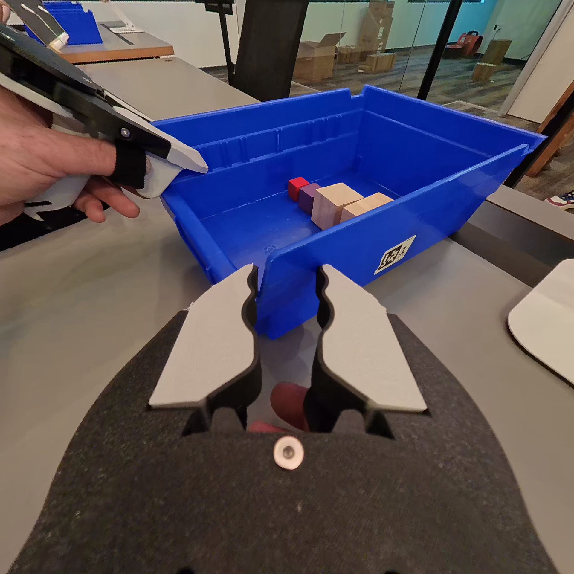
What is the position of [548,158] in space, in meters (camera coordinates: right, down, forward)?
(1.907, -0.939, 1.756)

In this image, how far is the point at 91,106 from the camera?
0.15 metres

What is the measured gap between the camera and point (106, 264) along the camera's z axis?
24.6 cm

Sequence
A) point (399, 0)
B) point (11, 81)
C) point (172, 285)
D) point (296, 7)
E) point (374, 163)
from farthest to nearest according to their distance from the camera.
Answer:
point (399, 0), point (296, 7), point (374, 163), point (172, 285), point (11, 81)

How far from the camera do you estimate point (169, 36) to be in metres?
3.44

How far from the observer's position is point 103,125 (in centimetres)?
16.4

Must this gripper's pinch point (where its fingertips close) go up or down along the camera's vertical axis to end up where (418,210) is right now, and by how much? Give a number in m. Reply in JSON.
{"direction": "up", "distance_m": 0.044}

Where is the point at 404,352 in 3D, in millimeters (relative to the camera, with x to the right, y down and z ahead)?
(38, 21, 77)

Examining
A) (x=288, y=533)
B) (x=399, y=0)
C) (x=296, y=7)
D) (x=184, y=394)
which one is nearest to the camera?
(x=288, y=533)

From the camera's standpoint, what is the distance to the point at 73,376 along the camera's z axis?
0.571 ft

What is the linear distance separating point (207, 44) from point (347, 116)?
198.22 inches

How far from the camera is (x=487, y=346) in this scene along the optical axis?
0.636 feet

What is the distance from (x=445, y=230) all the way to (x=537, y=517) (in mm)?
214

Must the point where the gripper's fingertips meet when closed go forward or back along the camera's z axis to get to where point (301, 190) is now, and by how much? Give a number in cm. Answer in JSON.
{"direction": "forward", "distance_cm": 14.6}

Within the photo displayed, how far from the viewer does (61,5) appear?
1.16m

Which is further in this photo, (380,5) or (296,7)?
(380,5)

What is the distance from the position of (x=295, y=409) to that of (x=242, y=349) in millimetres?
102

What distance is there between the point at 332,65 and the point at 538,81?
8.706 feet

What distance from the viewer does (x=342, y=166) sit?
360 mm

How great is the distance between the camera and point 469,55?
4567 mm

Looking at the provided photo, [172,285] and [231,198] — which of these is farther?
[231,198]

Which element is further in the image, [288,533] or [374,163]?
[374,163]

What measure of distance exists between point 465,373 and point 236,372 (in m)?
0.19

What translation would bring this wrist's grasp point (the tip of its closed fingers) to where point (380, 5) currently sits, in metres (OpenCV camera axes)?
(1.592, -4.807, 3.975)

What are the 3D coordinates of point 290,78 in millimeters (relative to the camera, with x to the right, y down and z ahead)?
(12, -750, 866)

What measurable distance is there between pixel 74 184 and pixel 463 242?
386mm

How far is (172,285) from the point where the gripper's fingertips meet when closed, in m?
0.14
